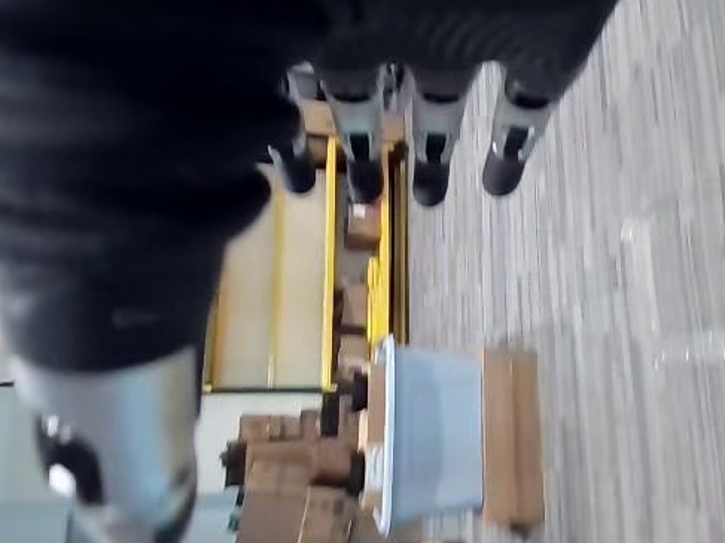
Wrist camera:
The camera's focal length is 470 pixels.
Question: So is the surface at column 553, row 423 further from the camera than 60 cm, would you say? (Y/N)
Answer: Y.

Question: Which is closer to where the photo was taken from, the surface at column 282, row 432 or the surface at column 42, row 152?
Answer: surface at column 42, row 152

Question: depth of the surface at column 710, row 183
[cm]
Answer: 77.1

Question: Measure the surface at column 553, row 423 to the surface at column 710, row 183, straight line. [cm]
Answer: 69.9

